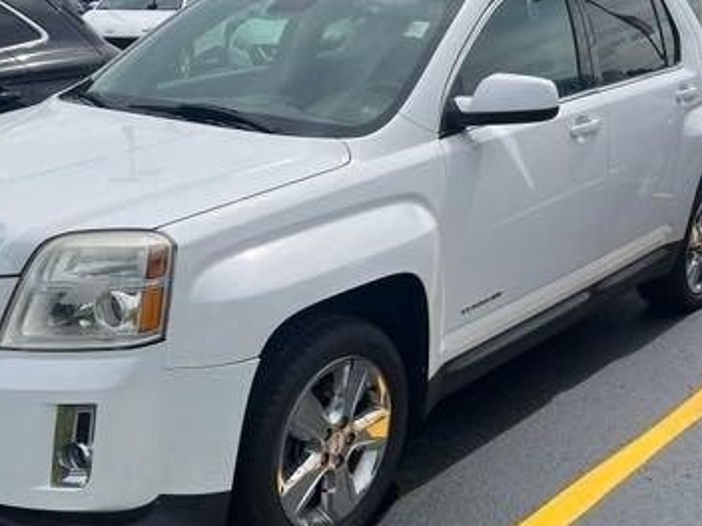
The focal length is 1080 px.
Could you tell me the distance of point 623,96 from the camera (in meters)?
4.74

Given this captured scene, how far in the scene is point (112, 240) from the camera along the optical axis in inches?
109

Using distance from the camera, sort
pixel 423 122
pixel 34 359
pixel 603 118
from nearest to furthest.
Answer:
pixel 34 359, pixel 423 122, pixel 603 118

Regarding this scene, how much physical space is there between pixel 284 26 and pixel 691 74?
7.21 ft

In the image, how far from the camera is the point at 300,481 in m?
3.23

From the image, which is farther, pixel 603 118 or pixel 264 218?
pixel 603 118

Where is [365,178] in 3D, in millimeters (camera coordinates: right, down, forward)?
(44, -258, 3312)

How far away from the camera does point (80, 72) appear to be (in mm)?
6104

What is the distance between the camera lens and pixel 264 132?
11.6ft

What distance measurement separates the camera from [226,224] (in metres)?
2.87

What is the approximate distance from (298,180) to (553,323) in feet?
5.61

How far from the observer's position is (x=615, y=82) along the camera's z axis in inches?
187

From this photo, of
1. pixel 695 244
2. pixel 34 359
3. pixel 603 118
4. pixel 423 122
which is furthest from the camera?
pixel 695 244

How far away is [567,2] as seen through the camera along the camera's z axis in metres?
4.55

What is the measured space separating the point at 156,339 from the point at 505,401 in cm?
231

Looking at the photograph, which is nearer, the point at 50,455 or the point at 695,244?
the point at 50,455

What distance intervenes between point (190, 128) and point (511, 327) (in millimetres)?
1467

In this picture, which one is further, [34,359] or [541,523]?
[541,523]

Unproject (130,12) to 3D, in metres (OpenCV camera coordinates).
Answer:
(-3.22, -3.66, 15.64)

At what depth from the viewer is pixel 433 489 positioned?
3.92 metres

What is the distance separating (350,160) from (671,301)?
3.00m

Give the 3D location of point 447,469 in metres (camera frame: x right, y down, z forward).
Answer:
(0.36, 0.77, 4.07)

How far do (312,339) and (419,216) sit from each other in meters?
0.64
